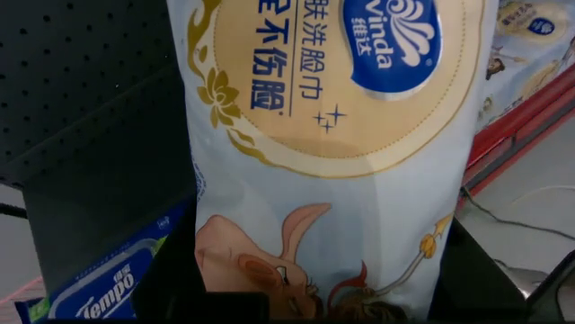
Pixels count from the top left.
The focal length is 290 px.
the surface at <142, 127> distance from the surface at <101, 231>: 147 mm
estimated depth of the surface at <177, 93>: 434 mm
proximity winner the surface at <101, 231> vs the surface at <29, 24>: The surface at <29, 24>
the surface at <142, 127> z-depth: 416 mm
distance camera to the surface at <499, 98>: 259 mm
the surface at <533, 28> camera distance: 258 mm
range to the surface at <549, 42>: 250 mm
